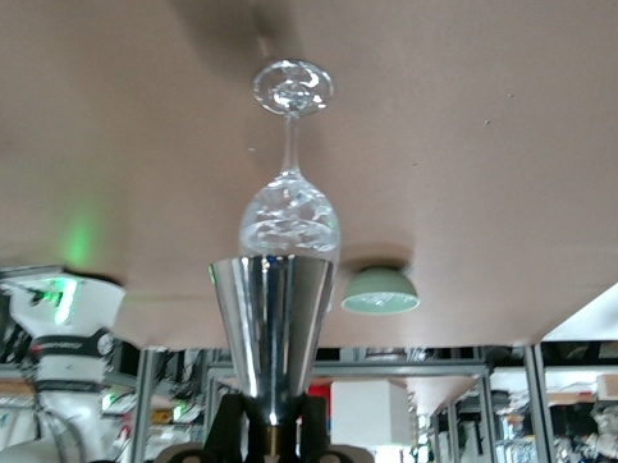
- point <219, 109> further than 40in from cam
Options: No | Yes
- No
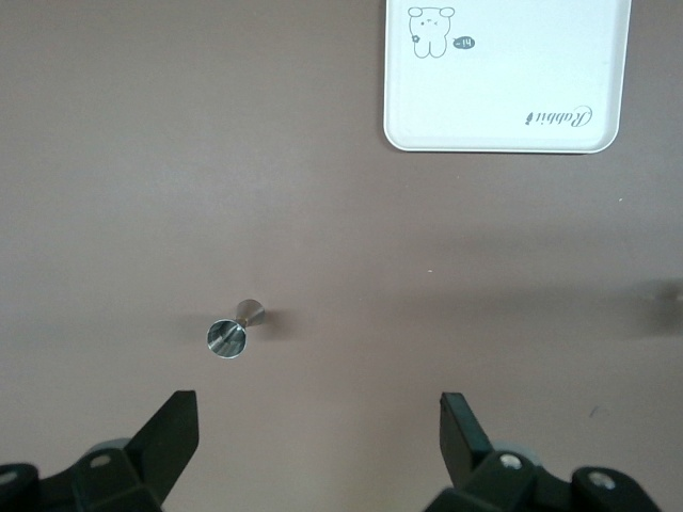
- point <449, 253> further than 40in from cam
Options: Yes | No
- No
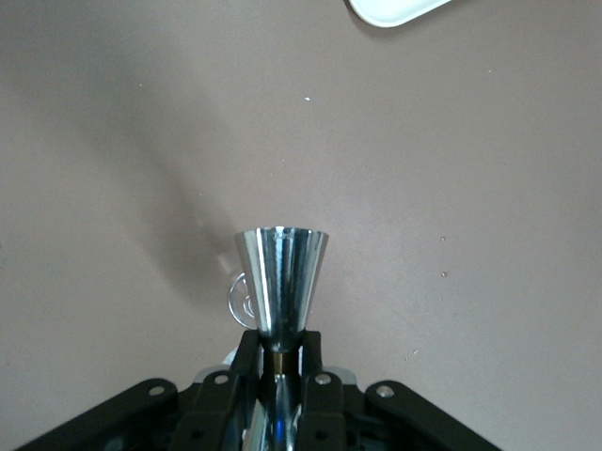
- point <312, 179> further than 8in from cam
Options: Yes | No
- Yes
